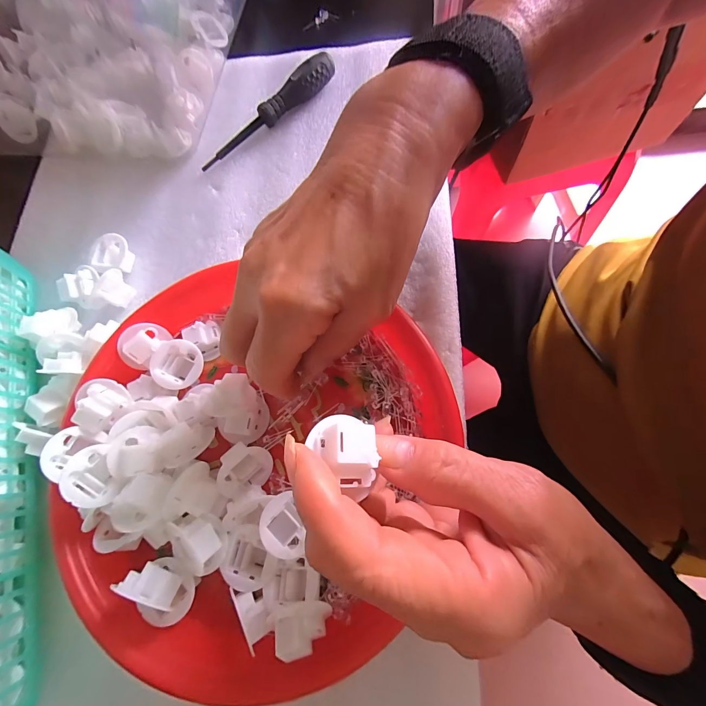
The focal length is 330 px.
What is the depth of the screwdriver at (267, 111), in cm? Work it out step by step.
Edge pixels: (205, 171), (327, 52)
True size parallel to the image plane ≈ 14.7 cm
Size in pixels = √((327 − 205)² + (171 − 52)²) = 170 px
Distance from the camera = focal length × true size ÷ size in pixels = 330 × 14.7 ÷ 170 = 28.5 cm
